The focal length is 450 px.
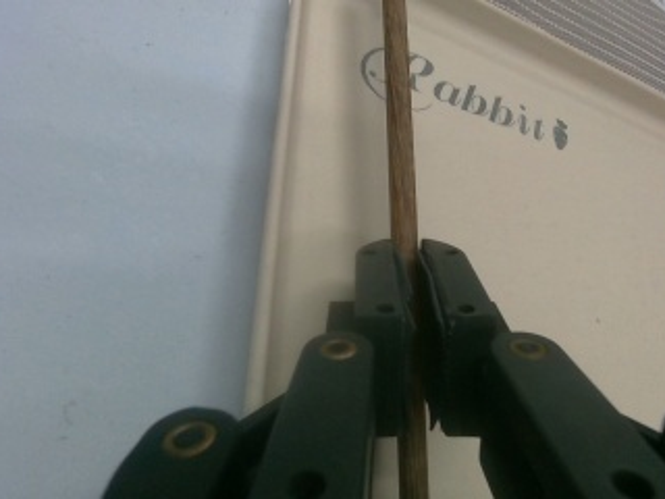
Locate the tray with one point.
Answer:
[597, 258]

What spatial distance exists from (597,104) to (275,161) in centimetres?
18.7

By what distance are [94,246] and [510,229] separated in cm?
12.4

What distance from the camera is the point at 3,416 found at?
0.082m

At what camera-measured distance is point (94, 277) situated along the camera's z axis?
0.097m

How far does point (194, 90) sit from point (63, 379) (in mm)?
79

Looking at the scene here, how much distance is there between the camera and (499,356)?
67 mm

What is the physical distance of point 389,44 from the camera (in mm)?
146

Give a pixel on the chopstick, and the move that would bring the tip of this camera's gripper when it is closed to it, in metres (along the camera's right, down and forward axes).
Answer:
[397,125], offset (0.001, -0.043, 0.016)

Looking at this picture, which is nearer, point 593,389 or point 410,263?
point 593,389

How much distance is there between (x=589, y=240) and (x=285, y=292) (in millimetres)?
127

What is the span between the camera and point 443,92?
16.9 cm

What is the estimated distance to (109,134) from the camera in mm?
111

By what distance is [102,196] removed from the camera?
0.104 meters

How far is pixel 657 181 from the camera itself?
212 mm

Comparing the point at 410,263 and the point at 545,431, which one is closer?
the point at 545,431

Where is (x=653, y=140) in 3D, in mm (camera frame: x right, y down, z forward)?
(173, -59, 229)

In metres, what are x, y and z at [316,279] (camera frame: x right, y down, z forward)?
(-0.004, 0.007, 0.113)
